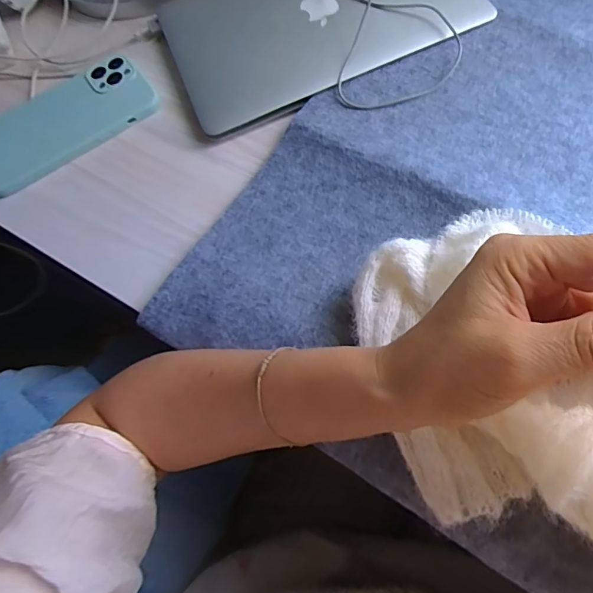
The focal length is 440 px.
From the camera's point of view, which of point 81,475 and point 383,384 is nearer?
point 383,384

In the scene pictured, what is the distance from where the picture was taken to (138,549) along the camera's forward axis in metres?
0.314

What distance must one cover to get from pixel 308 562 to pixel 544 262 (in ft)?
1.311

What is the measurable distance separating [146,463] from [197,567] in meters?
0.218

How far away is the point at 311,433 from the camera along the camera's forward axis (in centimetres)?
24.4

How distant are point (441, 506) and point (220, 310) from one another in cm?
19.1

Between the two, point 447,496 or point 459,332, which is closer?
point 459,332

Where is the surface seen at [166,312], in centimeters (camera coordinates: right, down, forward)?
(-8.8, 0.7, 34.7)

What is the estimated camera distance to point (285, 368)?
24.2 centimetres

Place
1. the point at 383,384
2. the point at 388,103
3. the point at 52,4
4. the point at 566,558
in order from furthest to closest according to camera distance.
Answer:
the point at 52,4 → the point at 388,103 → the point at 566,558 → the point at 383,384

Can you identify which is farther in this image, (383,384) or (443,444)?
(443,444)

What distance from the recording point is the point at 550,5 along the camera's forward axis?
362 mm

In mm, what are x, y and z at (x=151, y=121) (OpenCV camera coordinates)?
(-133, -168, 427)

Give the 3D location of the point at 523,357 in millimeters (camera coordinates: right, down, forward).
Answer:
(79, 21, 147)

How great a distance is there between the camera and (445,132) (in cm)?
34.5

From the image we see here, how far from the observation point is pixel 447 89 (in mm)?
359

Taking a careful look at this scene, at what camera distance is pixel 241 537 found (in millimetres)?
503

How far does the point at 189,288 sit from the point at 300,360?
0.139m

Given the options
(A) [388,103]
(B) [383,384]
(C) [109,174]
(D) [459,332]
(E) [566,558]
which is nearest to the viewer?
(D) [459,332]

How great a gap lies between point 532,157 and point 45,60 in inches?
19.21

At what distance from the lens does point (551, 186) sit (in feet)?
1.025

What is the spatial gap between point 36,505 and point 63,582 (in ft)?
0.117

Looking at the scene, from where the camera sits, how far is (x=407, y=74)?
0.369 meters
